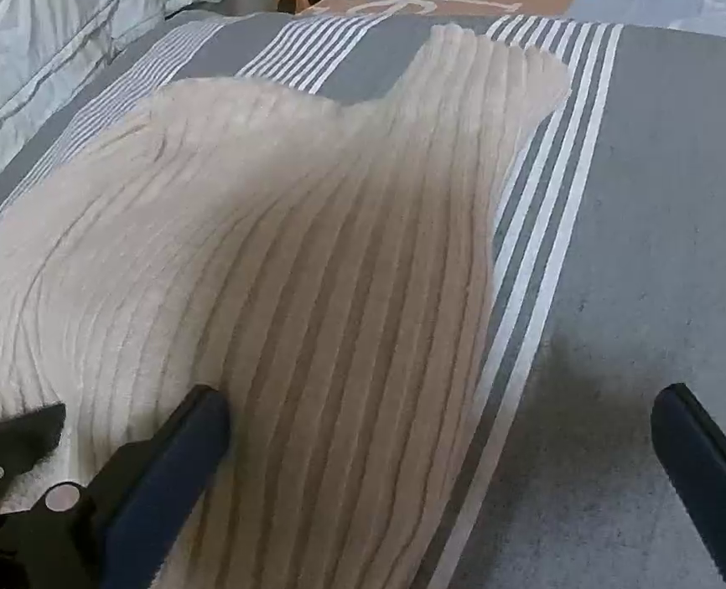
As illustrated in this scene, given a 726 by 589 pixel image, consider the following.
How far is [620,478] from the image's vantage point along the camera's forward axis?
13.4 cm

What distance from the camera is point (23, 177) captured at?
385mm

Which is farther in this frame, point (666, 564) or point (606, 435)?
point (606, 435)

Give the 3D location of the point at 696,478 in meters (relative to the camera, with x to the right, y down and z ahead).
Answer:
(0.065, 0.039, 0.084)

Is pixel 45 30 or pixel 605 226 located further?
pixel 45 30

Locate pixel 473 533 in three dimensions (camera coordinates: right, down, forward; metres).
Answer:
(0.030, 0.071, 0.138)

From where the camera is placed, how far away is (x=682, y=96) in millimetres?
220

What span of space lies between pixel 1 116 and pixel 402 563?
61.36 inches

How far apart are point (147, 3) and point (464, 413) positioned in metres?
1.735

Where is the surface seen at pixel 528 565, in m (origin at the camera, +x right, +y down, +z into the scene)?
(0.044, 0.078, 0.128)

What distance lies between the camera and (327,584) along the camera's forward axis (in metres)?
0.134

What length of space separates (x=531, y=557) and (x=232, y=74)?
366 millimetres

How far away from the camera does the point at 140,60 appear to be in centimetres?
45.5

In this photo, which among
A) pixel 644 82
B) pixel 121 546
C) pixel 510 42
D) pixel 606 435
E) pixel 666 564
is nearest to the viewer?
pixel 121 546

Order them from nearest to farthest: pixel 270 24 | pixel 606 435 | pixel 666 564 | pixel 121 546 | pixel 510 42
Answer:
pixel 121 546
pixel 666 564
pixel 606 435
pixel 510 42
pixel 270 24

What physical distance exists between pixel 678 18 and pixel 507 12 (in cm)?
25.9

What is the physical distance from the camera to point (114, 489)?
8.0 centimetres

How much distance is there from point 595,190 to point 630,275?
0.046 m

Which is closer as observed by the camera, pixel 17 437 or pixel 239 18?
pixel 17 437

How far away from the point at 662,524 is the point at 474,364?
0.081 m

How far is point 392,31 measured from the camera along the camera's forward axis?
1.100 ft

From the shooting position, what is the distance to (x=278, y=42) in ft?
1.228

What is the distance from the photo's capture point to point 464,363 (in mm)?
167
